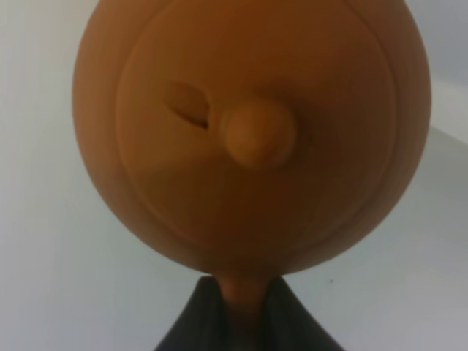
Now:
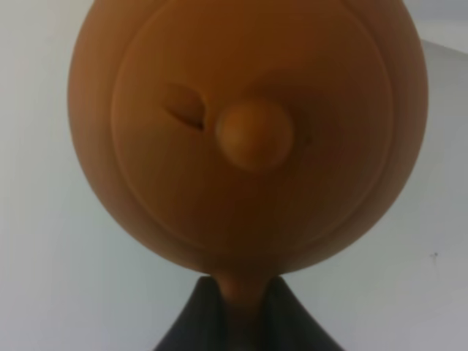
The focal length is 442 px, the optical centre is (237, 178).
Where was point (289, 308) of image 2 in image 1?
on the gripper
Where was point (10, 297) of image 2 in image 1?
out of view
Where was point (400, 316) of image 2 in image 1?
hidden
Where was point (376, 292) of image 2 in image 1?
hidden
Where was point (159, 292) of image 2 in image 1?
[54, 302]
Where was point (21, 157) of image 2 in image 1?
out of view
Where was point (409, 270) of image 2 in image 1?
[308, 293]
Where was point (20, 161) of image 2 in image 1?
out of view
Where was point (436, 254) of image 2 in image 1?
[333, 279]
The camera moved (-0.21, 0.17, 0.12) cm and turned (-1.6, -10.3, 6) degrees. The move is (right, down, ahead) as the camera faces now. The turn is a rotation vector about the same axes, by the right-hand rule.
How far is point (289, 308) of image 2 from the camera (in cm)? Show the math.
Same point in image 1: it moves with the camera, so can't triangulate
Depth ≈ 9.8 cm
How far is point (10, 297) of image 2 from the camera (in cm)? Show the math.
Same point in image 1: out of view, so can't triangulate
Depth ≈ 29.7 cm
